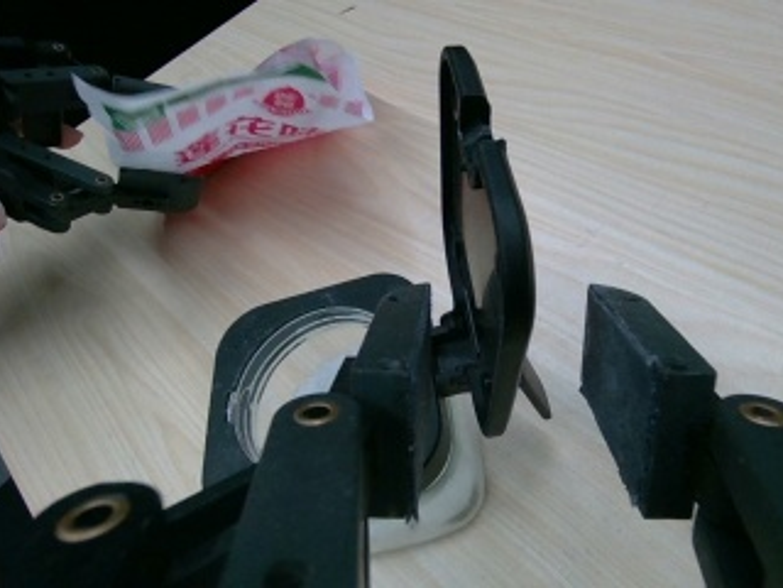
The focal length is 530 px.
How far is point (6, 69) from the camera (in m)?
0.26
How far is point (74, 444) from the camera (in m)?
0.27
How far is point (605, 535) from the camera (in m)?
0.20
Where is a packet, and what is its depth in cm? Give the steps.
Position in the image: (177, 128)
Endpoints: (105, 130), (360, 86)
Size in the image = sqrt((360 - 105)^2 + (130 - 86)^2) = 259 px
True size: about 13.7 cm
Distance from the camera = focal length * true size / size in the image = 530 * 13.7 / 259 = 28.0 cm
